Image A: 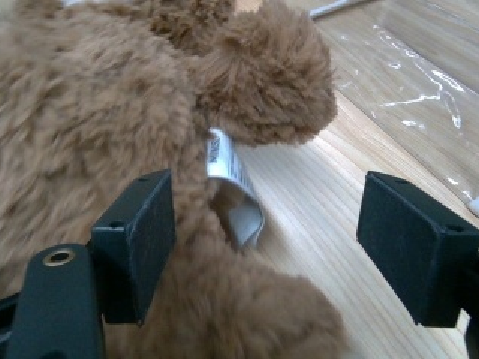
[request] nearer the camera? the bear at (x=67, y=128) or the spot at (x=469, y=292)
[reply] The spot at (x=469, y=292).
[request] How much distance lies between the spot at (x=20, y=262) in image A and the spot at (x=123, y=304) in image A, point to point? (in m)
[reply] Roughly 0.054 meters.
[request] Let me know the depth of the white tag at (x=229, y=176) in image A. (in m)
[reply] Roughly 0.160 meters.
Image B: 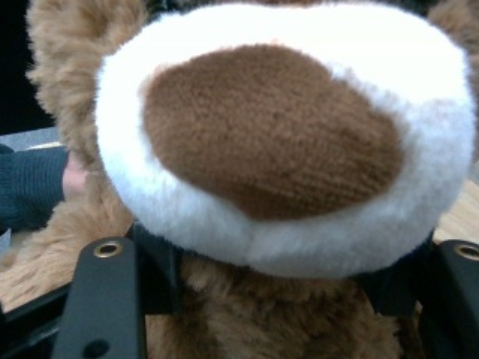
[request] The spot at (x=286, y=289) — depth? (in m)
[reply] Roughly 0.080 meters.
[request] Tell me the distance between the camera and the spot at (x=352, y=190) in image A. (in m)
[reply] Roughly 0.216 meters.
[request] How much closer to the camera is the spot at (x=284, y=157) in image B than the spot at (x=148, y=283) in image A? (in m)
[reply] 0.027 meters.
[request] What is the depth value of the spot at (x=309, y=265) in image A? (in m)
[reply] Roughly 0.185 meters.
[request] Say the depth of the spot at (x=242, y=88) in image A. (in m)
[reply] Roughly 0.163 meters.
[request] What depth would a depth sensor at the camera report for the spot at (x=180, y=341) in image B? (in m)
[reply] Roughly 0.083 meters.
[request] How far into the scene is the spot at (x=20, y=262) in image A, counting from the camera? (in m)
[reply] Roughly 0.103 meters.
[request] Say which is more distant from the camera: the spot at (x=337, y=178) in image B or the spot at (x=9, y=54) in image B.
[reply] The spot at (x=9, y=54) in image B.
